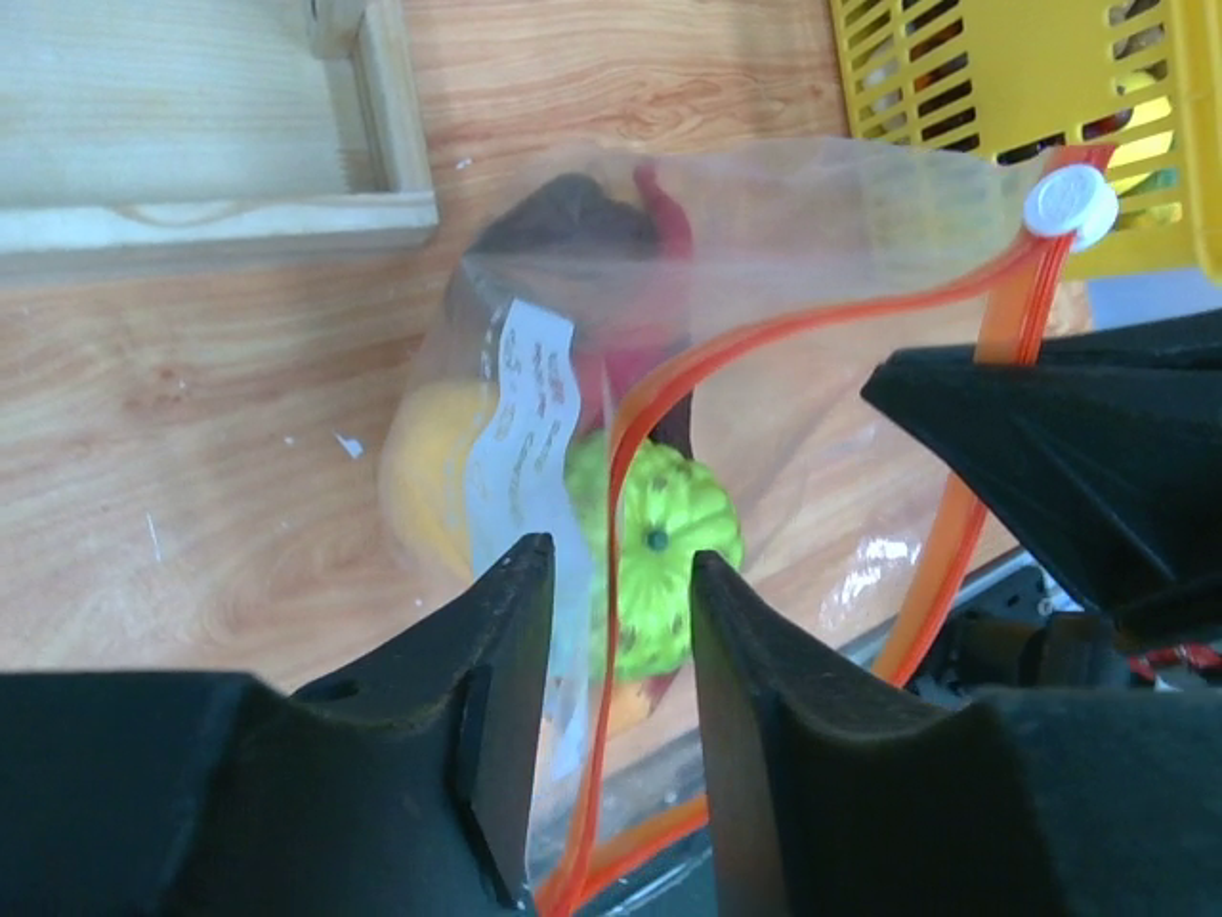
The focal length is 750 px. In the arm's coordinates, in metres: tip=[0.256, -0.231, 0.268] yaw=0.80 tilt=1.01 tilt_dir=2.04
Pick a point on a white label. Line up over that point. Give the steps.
White label: at (516, 467)
Where the gripper would land: (555, 548)
Offset right in the image ≈ -0.005 m
Offset up in the image ≈ 0.020 m
Image right, in the arm's axes = (cos(yaw), sin(yaw)) = (cos(0.80), sin(0.80)) = (0.697, 0.717)
Image up, in the arm's axes = (-sin(yaw), cos(yaw)) = (-0.717, 0.697)
Move = offset right × image right + offset up × image up = -0.005 × (0.697, 0.717) + 0.020 × (-0.717, 0.697) = (-0.018, 0.010) m
New position = tip + move = (0.256, -0.231) + (-0.018, 0.010) = (0.238, -0.221) m
Length of the move = √((-0.018)² + 0.010²) = 0.021 m
Lined up before the move (within 0.02 m)? 0.021 ≥ 0.02, so no
